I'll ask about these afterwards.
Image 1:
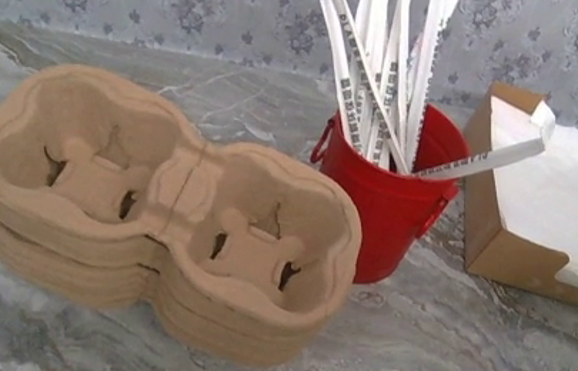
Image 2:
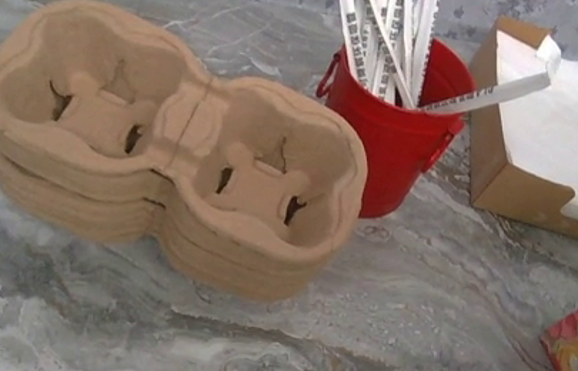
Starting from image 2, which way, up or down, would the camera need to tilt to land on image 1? up
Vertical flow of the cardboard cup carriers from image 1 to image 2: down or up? up
